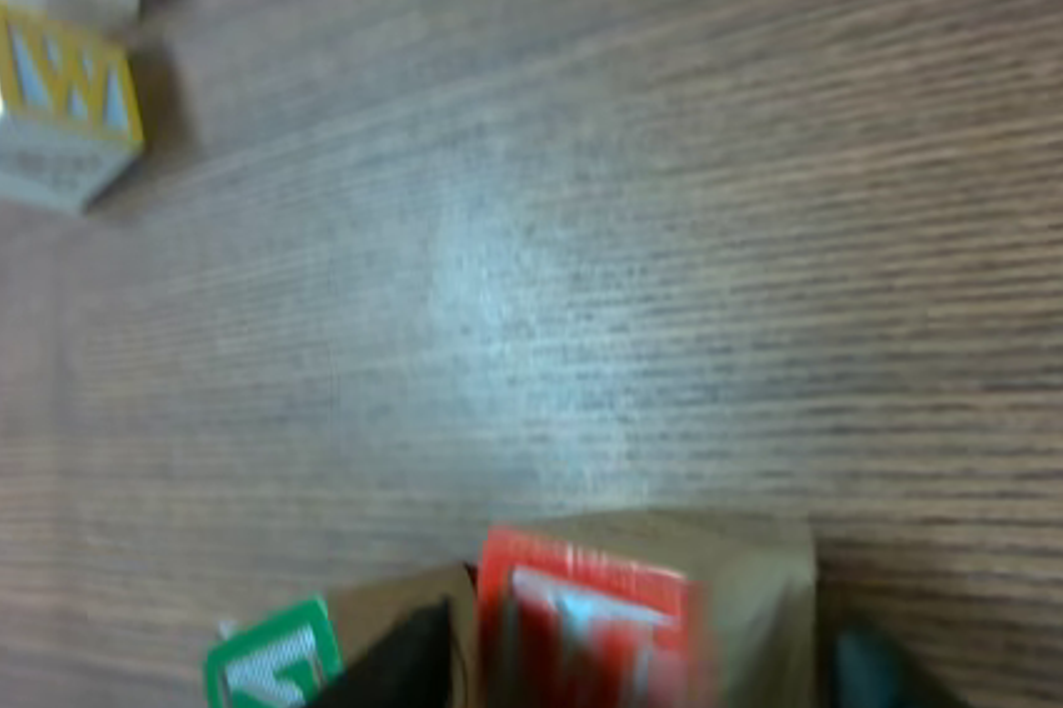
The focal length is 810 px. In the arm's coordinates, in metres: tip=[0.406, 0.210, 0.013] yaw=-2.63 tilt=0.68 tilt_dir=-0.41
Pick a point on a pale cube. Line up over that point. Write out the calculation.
Pale cube: pixel (23, 78)
Where the gripper would land: (638, 645)
Error right in the picture ≈ -0.146 m
Error up in the picture ≈ 0.097 m
Picture right, in the arm's axes = (cos(yaw), sin(yaw)) = (cos(-2.63), sin(-2.63)) = (-0.872, -0.490)
Picture up, in the arm's axes = (-sin(yaw), cos(yaw)) = (0.490, -0.872)
Move = error right × picture right + error up × picture up = -0.146 × (-0.872, -0.490) + 0.097 × (0.490, -0.872) = (0.175, -0.013) m
New position = tip + move = (0.406, 0.210) + (0.175, -0.013) = (0.581, 0.197) m
Length of the move = √(0.175² + (-0.013)²) = 0.175 m
Lined up before the move (within 0.02 m)? 0.175 ≥ 0.02, so no
